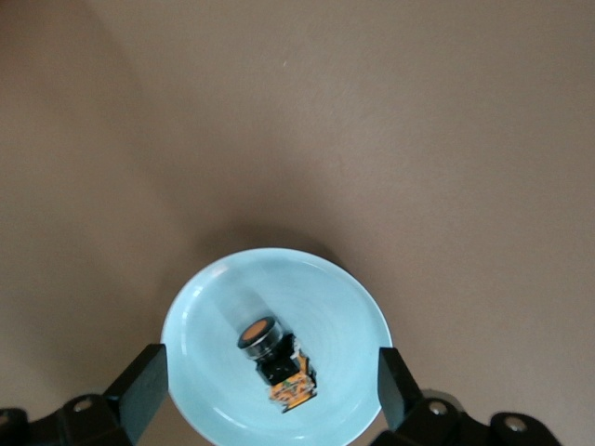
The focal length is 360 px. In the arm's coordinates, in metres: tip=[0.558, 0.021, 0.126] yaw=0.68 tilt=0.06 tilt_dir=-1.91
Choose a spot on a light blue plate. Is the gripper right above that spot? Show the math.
Light blue plate: at (219, 394)
Where the gripper would land: (292, 278)
Gap right in the picture ~ -0.065 m
Gap up in the picture ~ -0.104 m
Picture right, in the arm's axes = (cos(yaw), sin(yaw)) = (cos(0.68), sin(0.68)) = (0.778, 0.629)
Picture up, in the arm's axes = (-sin(yaw), cos(yaw)) = (-0.629, 0.778)
Move = gap right * picture right + gap up * picture up = -0.065 * (0.778, 0.629) + (-0.104) * (-0.629, 0.778) = (0.015, -0.122) m
Goal = tip + move = (0.558, 0.021) + (0.015, -0.122) = (0.573, -0.101) m
Length of the move = sqrt(0.015**2 + (-0.122)**2) = 0.123 m
Lined up (within 0.02 m)? 0.123 >= 0.02, so no
